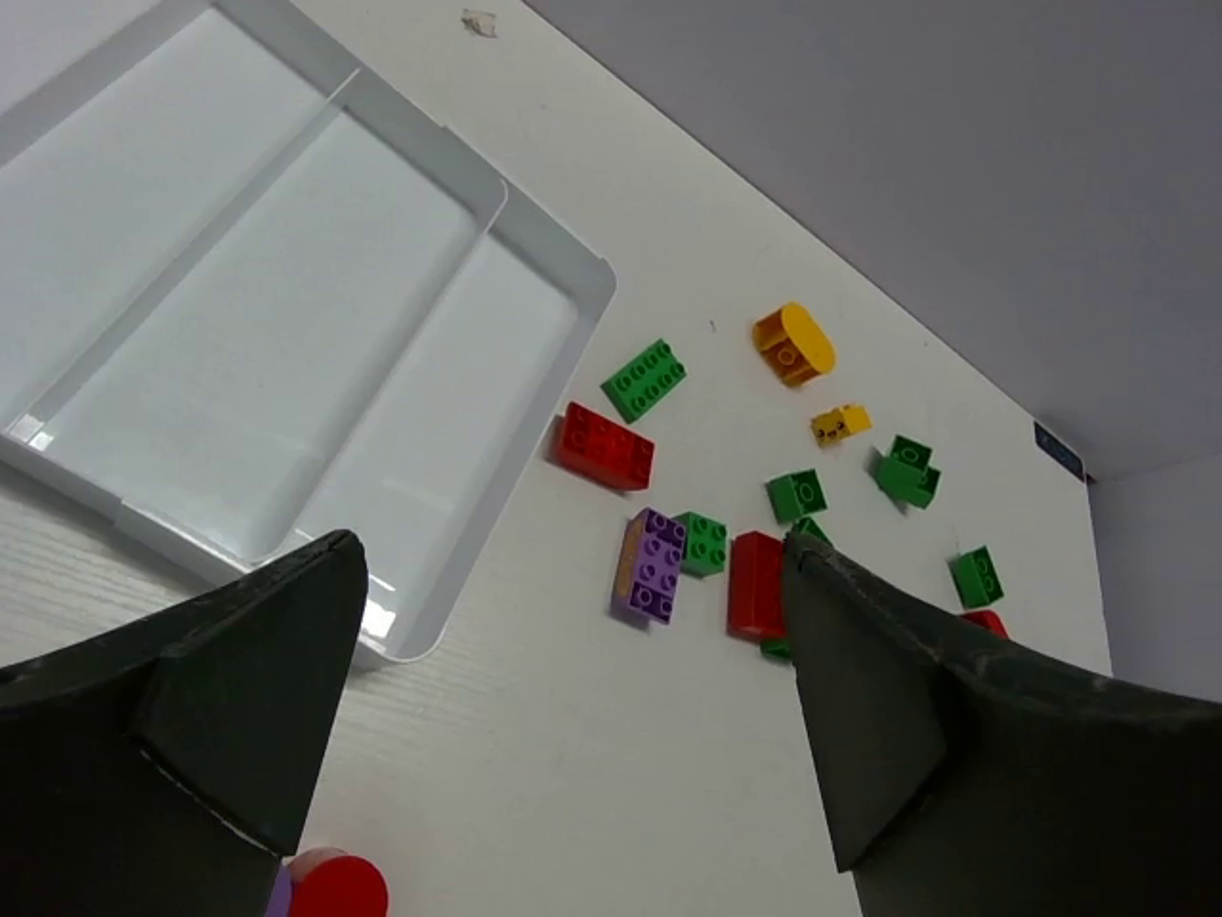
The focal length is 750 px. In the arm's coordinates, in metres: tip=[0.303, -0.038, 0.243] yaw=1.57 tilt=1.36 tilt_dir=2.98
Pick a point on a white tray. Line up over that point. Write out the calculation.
White tray: at (291, 316)
Spot straight below the gripper: (267, 680)
Error right in the picture ≈ -0.022 m, after correcting for the viewing angle (in raw pixels, the point is right of the landing spot)
Error up in the picture ≈ 0.174 m
Picture right, in the arm's axes = (cos(yaw), sin(yaw)) = (cos(1.57), sin(1.57)) = (0.001, 1.000)
Picture up, in the arm's axes = (-sin(yaw), cos(yaw)) = (-1.000, 0.001)
Move = error right × picture right + error up × picture up = -0.022 × (0.001, 1.000) + 0.174 × (-1.000, 0.001) = (-0.174, -0.022) m
New position = tip + move = (0.303, -0.038) + (-0.174, -0.022) = (0.129, -0.060) m
Length of the move = √((-0.174)² + (-0.022)²) = 0.175 m
Lined up already (within 0.02 m)? 0.175 ≥ 0.02, so no
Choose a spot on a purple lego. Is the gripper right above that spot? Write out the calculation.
Purple lego: at (646, 577)
Spot straight below the gripper: (267, 680)
Error right in the picture ≈ 0.190 m
Error up in the picture ≈ 0.072 m
Picture right, in the arm's axes = (cos(yaw), sin(yaw)) = (cos(1.57), sin(1.57)) = (0.001, 1.000)
Picture up, in the arm's axes = (-sin(yaw), cos(yaw)) = (-1.000, 0.001)
Move = error right × picture right + error up × picture up = 0.190 × (0.001, 1.000) + 0.072 × (-1.000, 0.001) = (-0.072, 0.190) m
New position = tip + move = (0.303, -0.038) + (-0.072, 0.190) = (0.231, 0.152) m
Length of the move = √((-0.072)² + 0.190²) = 0.203 m
Lined up (within 0.02 m)? 0.203 ≥ 0.02, so no
